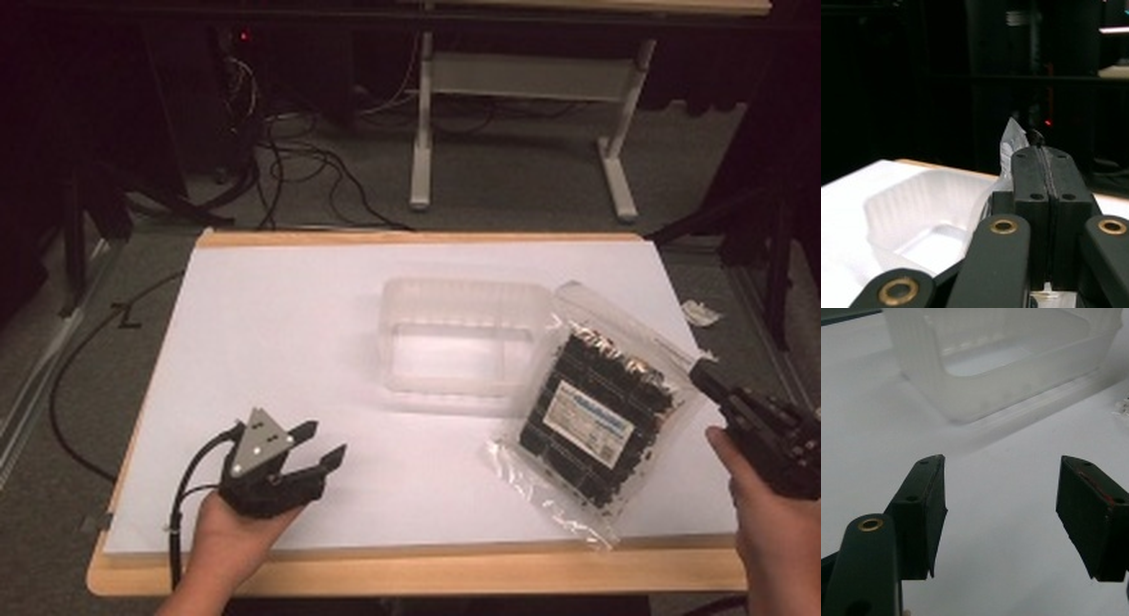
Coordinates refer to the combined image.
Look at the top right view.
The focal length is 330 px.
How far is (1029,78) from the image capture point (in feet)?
4.071

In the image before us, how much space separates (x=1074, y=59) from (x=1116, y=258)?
173.2cm

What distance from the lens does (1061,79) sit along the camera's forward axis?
46.36 inches

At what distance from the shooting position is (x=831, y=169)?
1521 millimetres

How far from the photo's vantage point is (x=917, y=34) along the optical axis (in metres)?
1.574

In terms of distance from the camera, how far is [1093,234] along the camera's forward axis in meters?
0.067

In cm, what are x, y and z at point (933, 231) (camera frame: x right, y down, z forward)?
(-6.0, 11.7, 50.5)

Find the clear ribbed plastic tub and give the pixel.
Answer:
(917, 214)

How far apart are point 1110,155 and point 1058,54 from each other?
74.8 centimetres

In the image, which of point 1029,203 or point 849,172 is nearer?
point 1029,203

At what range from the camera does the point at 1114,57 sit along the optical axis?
5.880ft

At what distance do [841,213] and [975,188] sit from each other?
27.5 cm

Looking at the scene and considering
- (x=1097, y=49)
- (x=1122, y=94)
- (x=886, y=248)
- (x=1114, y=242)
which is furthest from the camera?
(x=1122, y=94)

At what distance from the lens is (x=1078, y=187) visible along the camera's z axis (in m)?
0.083

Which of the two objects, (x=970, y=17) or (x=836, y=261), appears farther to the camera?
(x=970, y=17)

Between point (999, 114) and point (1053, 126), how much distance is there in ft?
1.903

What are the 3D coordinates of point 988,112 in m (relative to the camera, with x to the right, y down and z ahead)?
(0.077, -0.212, 1.727)

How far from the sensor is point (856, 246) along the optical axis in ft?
1.632
